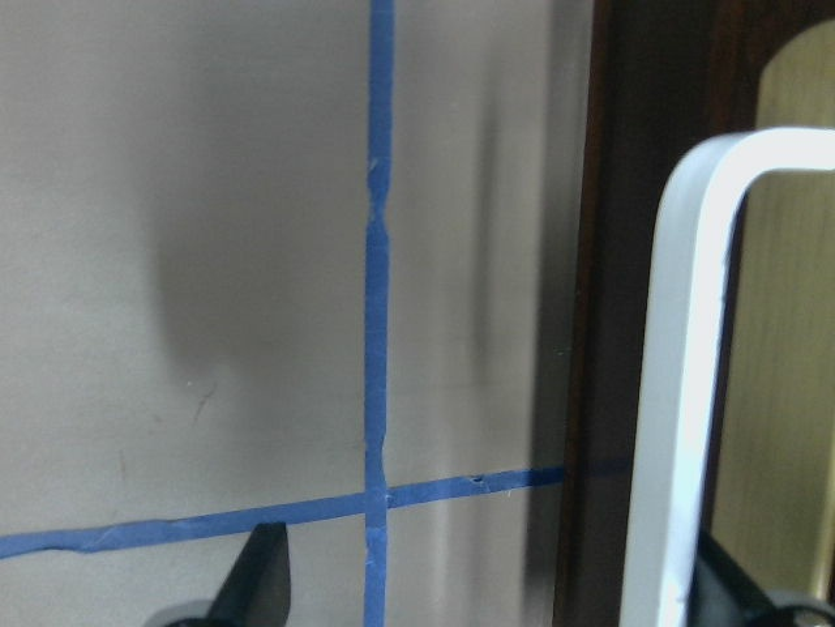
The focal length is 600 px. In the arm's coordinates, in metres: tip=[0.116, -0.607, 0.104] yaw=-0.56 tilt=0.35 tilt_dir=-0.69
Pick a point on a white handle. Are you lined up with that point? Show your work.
White handle: pixel (679, 391)
Going straight down, the gripper lands at: (365, 412)
Offset right in the picture ≈ 0.044 m
Offset up in the picture ≈ 0.041 m
Picture right, in the arm's axes = (cos(yaw), sin(yaw)) = (cos(-0.56), sin(-0.56)) = (0.847, -0.531)
Picture up, in the arm's axes = (-sin(yaw), cos(yaw)) = (0.531, 0.847)
Move = offset right × picture right + offset up × picture up = 0.044 × (0.847, -0.531) + 0.041 × (0.531, 0.847) = (0.059, 0.011) m
New position = tip + move = (0.116, -0.607) + (0.059, 0.011) = (0.175, -0.596) m
Length of the move = √(0.059² + 0.011²) = 0.060 m
Lined up (within 0.02 m)? 0.060 ≥ 0.02, so no
